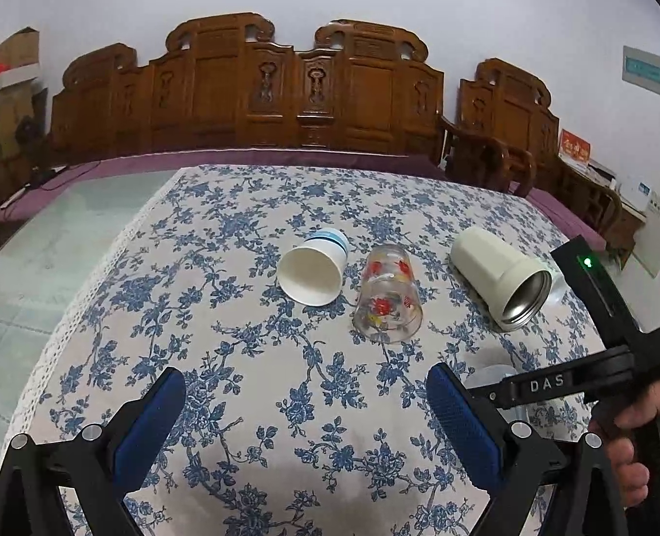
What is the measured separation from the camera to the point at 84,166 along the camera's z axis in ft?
3.442

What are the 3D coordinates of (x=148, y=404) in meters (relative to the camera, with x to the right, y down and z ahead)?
(-0.057, 0.043, 0.075)

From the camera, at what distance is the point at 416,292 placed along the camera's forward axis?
28.3 cm

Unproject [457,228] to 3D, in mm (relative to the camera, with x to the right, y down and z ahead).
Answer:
(243, -77, 531)

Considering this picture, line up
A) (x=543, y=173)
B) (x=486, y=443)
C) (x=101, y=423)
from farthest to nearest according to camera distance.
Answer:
(x=543, y=173) → (x=101, y=423) → (x=486, y=443)

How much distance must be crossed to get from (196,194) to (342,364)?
44.3cm

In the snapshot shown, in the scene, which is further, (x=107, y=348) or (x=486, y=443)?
(x=107, y=348)

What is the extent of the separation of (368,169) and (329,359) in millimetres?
940

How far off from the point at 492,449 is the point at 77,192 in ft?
2.960

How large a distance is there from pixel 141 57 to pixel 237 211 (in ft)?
4.400

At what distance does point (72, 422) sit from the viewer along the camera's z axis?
166 millimetres

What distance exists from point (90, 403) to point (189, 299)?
0.538ft

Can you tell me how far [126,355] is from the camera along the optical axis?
0.239 m

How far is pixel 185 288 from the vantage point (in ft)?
1.073

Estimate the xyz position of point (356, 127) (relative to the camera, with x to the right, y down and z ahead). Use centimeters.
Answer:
(12.8, -63.6, 125.1)

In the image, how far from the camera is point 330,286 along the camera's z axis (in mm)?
315

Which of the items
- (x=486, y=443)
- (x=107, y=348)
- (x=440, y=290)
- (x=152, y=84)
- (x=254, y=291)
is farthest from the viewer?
(x=152, y=84)

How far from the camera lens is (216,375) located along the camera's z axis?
9.59 inches

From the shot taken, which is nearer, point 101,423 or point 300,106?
point 101,423

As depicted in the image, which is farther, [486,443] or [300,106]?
[300,106]

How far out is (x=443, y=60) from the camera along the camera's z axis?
3.751ft

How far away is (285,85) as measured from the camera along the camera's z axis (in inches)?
45.32

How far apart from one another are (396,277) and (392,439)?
0.489ft
